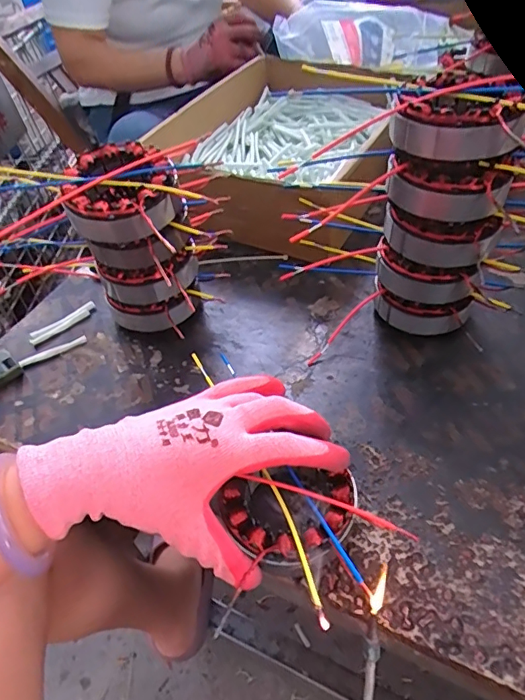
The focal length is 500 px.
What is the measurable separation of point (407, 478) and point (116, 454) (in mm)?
204

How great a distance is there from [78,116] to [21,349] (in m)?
0.783

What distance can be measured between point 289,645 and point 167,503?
494mm

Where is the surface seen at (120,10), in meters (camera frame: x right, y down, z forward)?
(-0.243, -0.582, 0.852)

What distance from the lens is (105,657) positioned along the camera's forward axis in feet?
2.636

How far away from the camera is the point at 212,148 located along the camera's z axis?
63.6 centimetres

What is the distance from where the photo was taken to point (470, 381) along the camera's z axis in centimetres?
40.8

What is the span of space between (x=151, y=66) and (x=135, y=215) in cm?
74.3

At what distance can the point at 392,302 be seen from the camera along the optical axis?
43.6 cm

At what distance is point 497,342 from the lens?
43.0cm

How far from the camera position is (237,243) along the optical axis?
0.550 meters

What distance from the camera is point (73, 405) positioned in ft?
1.383

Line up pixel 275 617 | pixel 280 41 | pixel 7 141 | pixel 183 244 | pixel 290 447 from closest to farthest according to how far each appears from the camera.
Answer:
pixel 290 447
pixel 183 244
pixel 280 41
pixel 275 617
pixel 7 141

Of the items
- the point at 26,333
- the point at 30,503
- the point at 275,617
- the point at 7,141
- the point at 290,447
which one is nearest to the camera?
the point at 30,503

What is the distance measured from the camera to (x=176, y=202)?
1.265 ft

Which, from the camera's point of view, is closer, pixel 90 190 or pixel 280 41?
pixel 90 190

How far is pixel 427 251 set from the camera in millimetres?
375

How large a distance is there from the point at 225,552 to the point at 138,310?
0.234 metres

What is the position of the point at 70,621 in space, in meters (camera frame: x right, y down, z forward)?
(-0.160, 0.227, 0.419)

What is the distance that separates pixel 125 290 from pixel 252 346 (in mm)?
121

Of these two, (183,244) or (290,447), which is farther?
(183,244)

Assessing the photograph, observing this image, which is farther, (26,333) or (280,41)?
(280,41)

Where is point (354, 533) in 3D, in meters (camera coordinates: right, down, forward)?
(0.061, 0.122, 0.331)
